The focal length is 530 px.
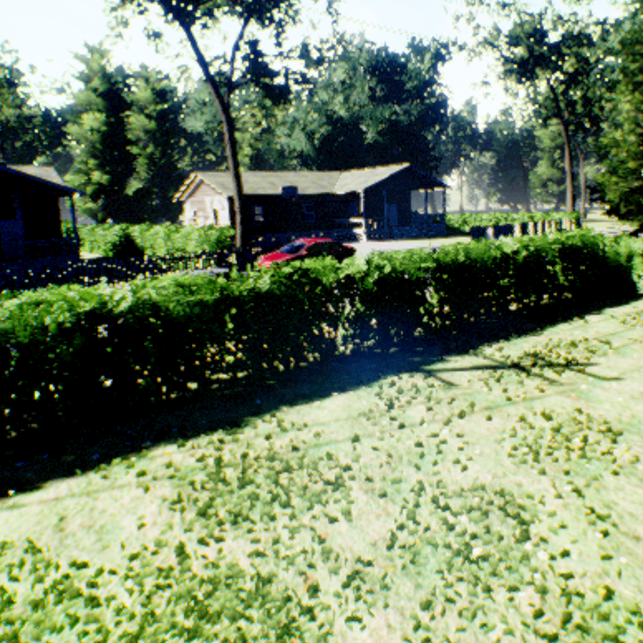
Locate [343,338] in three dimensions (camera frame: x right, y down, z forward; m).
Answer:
(0.49, 0.30, 10.62)

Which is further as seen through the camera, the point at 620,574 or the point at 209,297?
the point at 209,297

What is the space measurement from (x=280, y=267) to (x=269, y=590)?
23.0 feet

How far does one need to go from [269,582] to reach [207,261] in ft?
77.9

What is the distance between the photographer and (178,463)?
7251 mm

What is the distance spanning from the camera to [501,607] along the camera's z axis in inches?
165

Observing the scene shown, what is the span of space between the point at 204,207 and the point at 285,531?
150 ft

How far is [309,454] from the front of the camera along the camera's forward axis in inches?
279

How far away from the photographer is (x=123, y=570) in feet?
17.2

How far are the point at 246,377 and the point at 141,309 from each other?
2.19 m

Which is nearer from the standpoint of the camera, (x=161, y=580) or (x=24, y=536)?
(x=161, y=580)

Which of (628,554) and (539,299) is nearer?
(628,554)

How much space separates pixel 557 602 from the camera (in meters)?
4.10

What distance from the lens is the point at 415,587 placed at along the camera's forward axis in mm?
4536

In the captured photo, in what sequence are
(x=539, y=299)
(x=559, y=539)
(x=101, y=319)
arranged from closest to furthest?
(x=559, y=539) < (x=101, y=319) < (x=539, y=299)

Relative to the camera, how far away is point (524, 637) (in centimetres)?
381

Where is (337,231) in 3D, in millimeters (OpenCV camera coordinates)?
(1657, -8598, 49194)

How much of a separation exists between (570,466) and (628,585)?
1.98 m

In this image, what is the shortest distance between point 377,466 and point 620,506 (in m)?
2.72

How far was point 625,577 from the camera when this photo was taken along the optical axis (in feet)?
14.1

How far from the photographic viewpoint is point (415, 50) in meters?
63.8

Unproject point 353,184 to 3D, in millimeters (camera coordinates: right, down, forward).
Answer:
(3085, -12581, 47381)

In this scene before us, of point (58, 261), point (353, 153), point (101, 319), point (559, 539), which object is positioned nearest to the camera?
point (559, 539)
